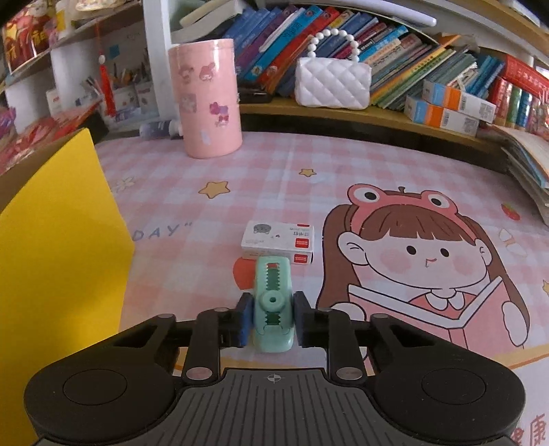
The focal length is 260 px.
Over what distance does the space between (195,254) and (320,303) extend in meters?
0.11

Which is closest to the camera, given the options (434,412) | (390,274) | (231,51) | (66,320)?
(434,412)

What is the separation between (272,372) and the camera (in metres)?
0.06

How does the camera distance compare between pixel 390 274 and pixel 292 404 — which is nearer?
pixel 292 404

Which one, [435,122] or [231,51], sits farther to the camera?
[435,122]

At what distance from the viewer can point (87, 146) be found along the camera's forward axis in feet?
0.43

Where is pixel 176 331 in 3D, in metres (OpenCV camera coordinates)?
(-0.037, 0.036, 0.086)

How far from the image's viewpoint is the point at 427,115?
34.9cm

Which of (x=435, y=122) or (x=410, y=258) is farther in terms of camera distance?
(x=435, y=122)

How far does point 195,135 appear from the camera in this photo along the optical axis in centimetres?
30.8

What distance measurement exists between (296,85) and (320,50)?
0.272 feet

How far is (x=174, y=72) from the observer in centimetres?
25.5

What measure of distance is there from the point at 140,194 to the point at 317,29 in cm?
39.3

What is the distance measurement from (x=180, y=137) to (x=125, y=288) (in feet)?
1.00

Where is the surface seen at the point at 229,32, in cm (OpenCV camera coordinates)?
(-8.7, -38.1, 35.8)

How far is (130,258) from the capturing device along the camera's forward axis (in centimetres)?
19.5

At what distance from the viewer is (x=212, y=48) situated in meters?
0.23

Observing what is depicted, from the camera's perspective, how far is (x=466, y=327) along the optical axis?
0.472 ft

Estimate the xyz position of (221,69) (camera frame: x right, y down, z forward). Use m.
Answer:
(-0.065, -0.203, 0.258)

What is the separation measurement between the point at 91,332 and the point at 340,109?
43.2 cm

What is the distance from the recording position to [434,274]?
0.597ft

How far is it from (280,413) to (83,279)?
0.14 meters

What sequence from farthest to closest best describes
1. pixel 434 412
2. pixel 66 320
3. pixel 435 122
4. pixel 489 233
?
1. pixel 435 122
2. pixel 489 233
3. pixel 66 320
4. pixel 434 412
